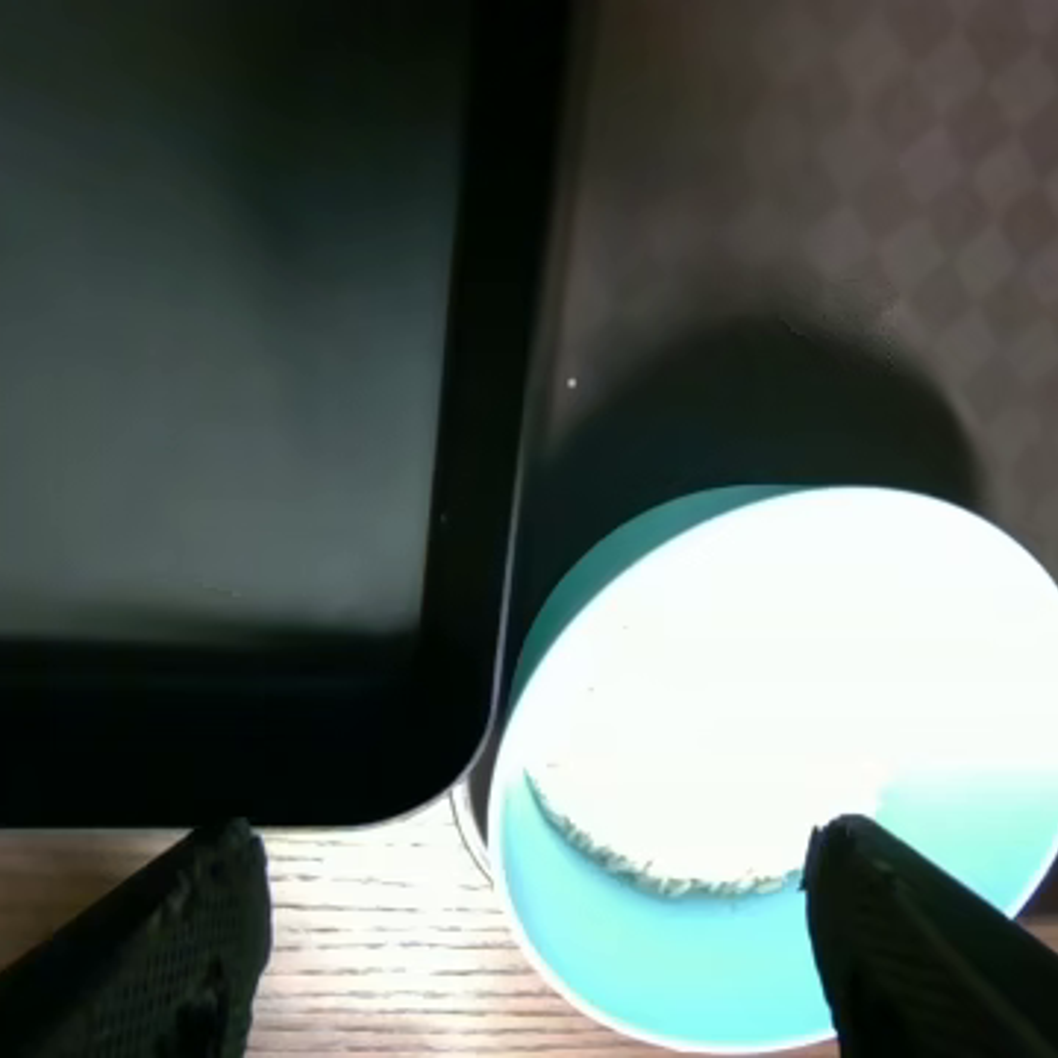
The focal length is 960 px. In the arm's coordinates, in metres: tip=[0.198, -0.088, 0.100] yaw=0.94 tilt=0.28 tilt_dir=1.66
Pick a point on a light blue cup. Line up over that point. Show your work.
Light blue cup: pixel (683, 968)
Going straight down, the gripper lands at: (416, 552)
Gap right in the image ≈ 0.051 m
Gap up in the image ≈ -0.087 m
Image right, in the arm's axes = (cos(yaw), sin(yaw)) = (cos(0.94), sin(0.94)) = (0.590, 0.808)
Image up, in the arm's axes = (-sin(yaw), cos(yaw)) = (-0.808, 0.590)
Move = gap right * image right + gap up * image up = 0.051 * (0.590, 0.808) + (-0.087) * (-0.808, 0.590) = (0.100, -0.010) m
Target = tip + move = (0.198, -0.088) + (0.100, -0.010) = (0.298, -0.098) m
Distance to move = sqrt(0.100^2 + (-0.010)^2) = 0.100 m
Lined up already (within 0.02 m)? 0.100 >= 0.02, so no
